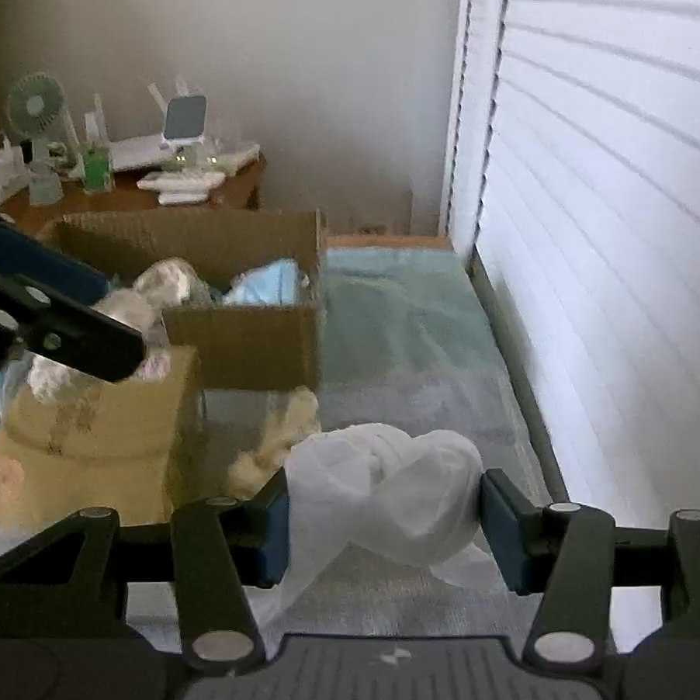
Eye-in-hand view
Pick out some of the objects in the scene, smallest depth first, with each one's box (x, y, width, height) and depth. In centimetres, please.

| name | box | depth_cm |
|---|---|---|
| crumpled plastic bag | [249, 424, 254, 204] | 13.6 |
| beige plush toy | [226, 387, 95, 113] | 29.2 |
| brown cardboard box | [40, 207, 281, 184] | 33.4 |
| small desk fan | [5, 72, 73, 87] | 70.5 |
| smartphone | [162, 95, 45, 50] | 76.3 |

